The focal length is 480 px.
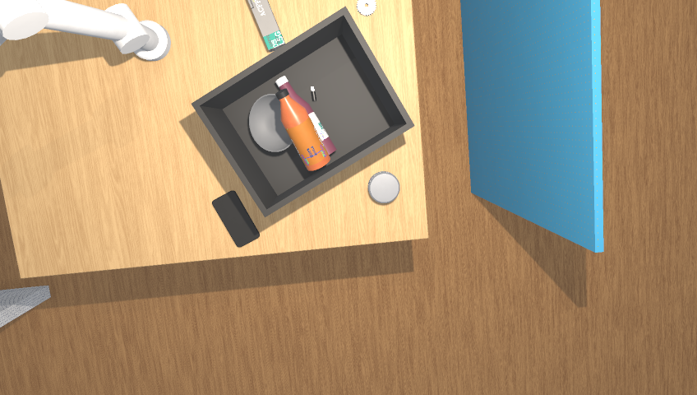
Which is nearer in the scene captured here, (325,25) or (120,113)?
(325,25)

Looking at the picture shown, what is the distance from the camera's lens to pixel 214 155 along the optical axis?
128.8 centimetres

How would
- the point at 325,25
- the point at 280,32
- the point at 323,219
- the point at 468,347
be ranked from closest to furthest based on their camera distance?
1. the point at 325,25
2. the point at 280,32
3. the point at 323,219
4. the point at 468,347

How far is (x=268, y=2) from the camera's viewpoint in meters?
1.20

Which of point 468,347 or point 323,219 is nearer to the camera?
point 323,219

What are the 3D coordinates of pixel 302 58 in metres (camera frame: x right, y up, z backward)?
(-0.122, 0.363, -1.250)

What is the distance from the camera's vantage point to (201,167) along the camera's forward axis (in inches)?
50.87

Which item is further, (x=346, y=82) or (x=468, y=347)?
(x=468, y=347)

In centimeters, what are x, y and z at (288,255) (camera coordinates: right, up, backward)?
(-26.6, -25.8, -212.6)

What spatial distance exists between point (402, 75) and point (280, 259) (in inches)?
44.77

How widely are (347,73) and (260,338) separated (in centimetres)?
139.2

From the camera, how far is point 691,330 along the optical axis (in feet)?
7.34

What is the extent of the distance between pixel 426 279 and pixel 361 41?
1363mm

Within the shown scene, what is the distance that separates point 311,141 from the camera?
1.14m

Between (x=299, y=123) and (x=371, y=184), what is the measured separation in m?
0.28

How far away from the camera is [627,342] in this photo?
7.335 ft

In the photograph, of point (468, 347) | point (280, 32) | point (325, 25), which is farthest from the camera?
point (468, 347)

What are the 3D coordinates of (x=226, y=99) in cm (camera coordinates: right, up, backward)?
(-29.8, 24.0, -116.6)

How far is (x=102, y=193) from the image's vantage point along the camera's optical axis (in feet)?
4.25

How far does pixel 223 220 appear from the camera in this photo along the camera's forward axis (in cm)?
130.7

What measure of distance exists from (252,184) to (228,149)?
0.10m

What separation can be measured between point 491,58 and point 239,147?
981 mm

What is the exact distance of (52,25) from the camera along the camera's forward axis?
0.83 metres
